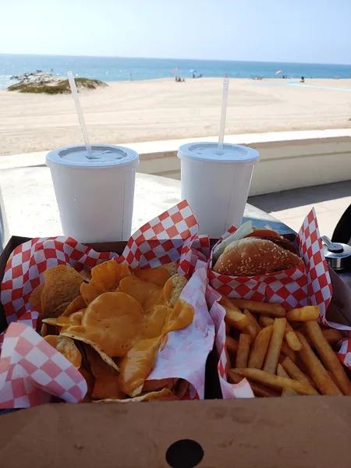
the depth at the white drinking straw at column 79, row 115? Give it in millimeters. 687
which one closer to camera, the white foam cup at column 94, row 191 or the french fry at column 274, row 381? french fry
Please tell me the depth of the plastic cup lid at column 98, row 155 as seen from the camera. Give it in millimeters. 717
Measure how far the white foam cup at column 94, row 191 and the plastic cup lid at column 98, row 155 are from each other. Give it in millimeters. 51
